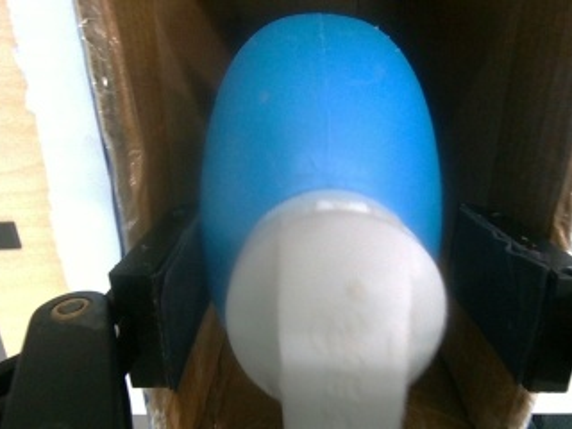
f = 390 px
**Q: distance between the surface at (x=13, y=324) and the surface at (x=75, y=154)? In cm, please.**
Approximately 16.5 centimetres.

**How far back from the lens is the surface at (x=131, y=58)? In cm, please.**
Its depth is about 8.2 centimetres.

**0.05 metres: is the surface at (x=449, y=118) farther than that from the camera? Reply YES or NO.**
YES

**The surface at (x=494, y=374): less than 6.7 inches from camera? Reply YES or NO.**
YES

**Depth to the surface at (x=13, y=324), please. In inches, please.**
It's about 12.5 inches away.

